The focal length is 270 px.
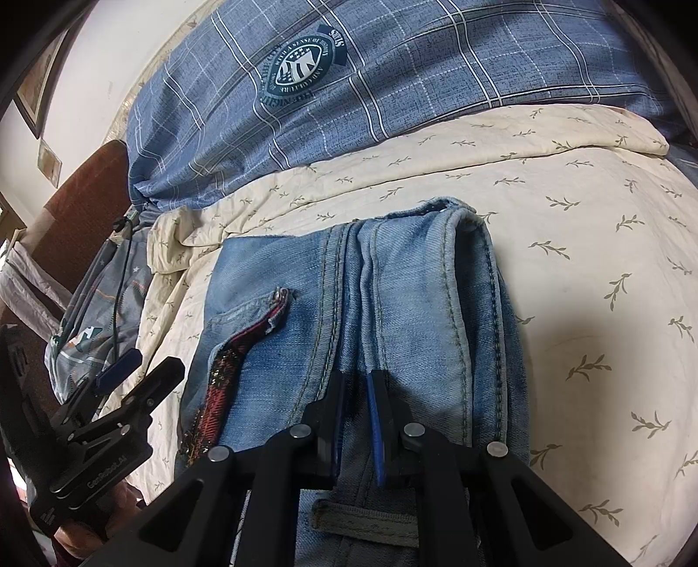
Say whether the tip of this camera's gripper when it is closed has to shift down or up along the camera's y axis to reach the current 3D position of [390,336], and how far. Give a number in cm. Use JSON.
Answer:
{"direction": "up", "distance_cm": 2.5}

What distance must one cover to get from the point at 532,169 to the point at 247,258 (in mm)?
232

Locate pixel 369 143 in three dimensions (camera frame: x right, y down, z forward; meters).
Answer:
(0.020, -0.213, 0.300)

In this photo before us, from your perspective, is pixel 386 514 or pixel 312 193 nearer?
pixel 386 514

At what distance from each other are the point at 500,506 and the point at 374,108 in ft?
1.28

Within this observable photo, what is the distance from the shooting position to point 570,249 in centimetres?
12.0

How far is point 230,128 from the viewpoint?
318 mm

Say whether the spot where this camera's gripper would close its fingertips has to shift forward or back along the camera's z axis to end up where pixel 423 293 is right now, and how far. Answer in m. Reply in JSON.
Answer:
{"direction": "back", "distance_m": 0.027}

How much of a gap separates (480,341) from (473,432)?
0.04 metres

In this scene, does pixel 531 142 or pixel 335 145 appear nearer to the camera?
pixel 531 142

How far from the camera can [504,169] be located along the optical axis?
179 mm

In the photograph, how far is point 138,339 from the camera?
13.47 inches

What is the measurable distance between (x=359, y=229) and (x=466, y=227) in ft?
0.17

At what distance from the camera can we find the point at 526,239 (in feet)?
0.46

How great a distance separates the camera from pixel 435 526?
4.1cm

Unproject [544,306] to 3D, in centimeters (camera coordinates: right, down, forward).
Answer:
(10.1, 0.0, 11.6)

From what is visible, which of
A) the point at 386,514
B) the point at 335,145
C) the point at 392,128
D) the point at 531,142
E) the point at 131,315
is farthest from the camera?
the point at 131,315

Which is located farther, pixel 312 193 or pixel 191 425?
pixel 312 193

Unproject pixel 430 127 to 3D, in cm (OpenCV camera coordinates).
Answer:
(9.3, -21.8, 26.1)

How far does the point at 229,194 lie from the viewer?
0.42 meters

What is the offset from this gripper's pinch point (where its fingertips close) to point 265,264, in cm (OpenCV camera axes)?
(-5.3, -6.2, 2.0)

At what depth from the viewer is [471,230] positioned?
0.12 meters

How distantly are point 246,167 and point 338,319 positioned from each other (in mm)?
401

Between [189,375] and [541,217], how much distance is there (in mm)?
262

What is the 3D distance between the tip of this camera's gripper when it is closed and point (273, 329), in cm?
4.8

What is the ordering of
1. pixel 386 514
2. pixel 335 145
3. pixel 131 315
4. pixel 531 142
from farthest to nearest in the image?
pixel 131 315 > pixel 335 145 > pixel 531 142 > pixel 386 514

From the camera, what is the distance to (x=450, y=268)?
0.311 feet
